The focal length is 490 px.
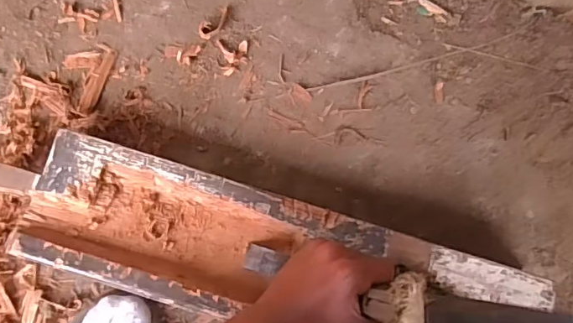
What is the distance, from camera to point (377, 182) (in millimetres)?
581

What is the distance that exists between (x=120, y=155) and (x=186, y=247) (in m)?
0.119

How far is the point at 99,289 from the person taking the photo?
0.538m

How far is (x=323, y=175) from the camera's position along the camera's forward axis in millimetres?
574

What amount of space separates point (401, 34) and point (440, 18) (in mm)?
58

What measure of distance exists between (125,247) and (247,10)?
0.302 metres

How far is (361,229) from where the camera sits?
0.517 metres

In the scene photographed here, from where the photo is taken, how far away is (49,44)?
0.545 m

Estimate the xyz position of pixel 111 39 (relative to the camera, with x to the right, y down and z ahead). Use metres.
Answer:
(-0.205, -0.143, 0.556)

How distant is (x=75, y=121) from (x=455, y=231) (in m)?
0.452

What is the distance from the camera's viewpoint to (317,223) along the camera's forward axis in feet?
1.677

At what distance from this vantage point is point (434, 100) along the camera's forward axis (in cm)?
59.1

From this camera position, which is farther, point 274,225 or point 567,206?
point 567,206

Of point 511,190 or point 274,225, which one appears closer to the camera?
point 274,225

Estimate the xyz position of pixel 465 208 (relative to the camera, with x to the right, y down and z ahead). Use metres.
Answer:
(0.206, 0.053, 0.588)

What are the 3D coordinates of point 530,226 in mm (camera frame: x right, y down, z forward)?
(280, 73, 590)

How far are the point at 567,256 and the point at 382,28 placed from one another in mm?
341

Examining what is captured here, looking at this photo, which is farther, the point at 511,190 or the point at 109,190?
the point at 511,190

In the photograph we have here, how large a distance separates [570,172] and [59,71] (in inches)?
23.81

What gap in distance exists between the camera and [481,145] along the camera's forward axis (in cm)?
59.3

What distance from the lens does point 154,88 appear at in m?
0.556
